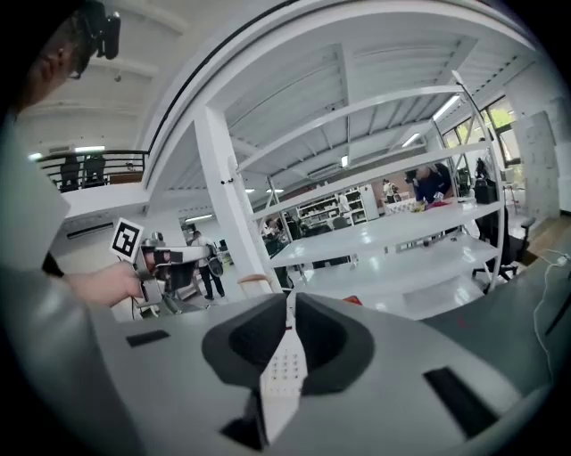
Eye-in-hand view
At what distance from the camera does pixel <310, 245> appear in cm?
121.9
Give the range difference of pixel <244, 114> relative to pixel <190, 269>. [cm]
126.4
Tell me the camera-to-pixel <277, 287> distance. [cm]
117.8
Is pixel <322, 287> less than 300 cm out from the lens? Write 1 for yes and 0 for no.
1
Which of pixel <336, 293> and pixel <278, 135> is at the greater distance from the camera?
pixel <278, 135>
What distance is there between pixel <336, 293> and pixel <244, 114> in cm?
242.6
